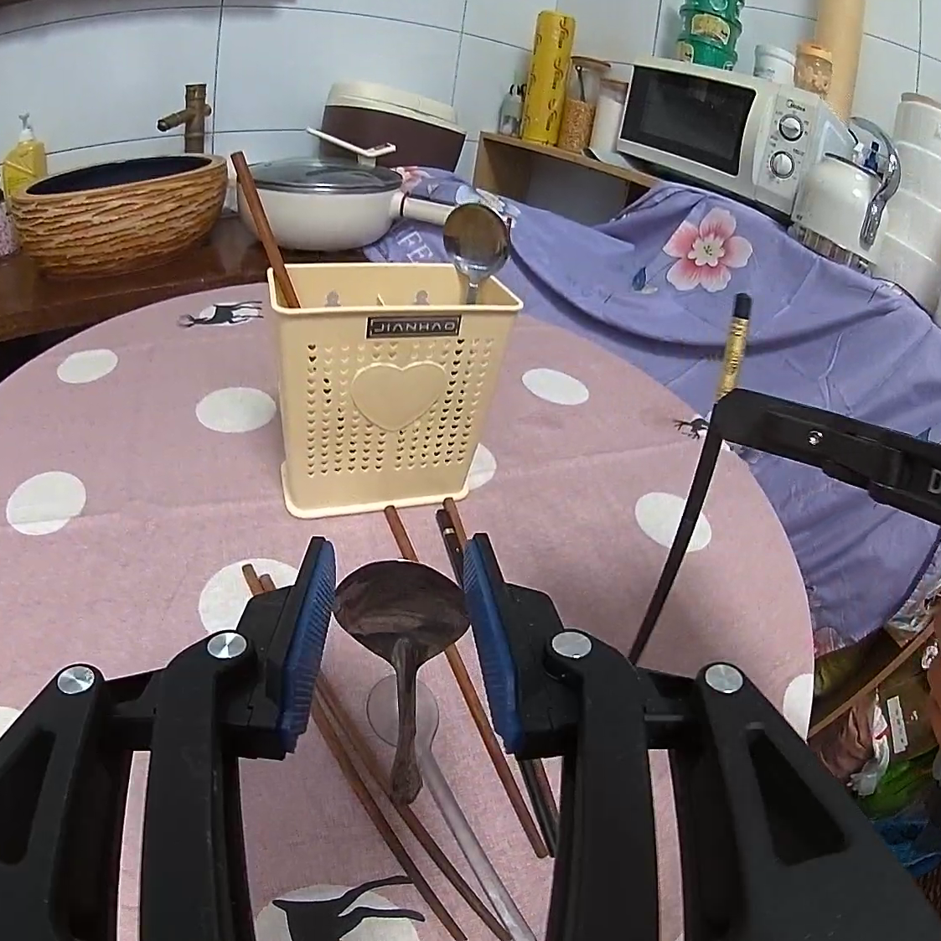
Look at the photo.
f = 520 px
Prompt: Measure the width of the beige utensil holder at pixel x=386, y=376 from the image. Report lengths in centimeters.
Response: Roughly 13.1 cm.

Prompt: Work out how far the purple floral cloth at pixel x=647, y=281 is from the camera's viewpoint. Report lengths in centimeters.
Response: Roughly 79.0 cm.

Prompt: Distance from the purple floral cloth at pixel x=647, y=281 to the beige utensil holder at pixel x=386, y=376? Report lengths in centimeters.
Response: Roughly 69.0 cm.

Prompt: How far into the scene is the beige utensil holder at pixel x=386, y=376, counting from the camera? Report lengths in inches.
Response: Roughly 11.4 in.

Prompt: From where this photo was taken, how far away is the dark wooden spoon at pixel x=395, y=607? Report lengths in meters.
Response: Roughly 0.115 m.

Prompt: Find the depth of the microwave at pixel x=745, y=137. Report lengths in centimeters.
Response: Roughly 67.5 cm.

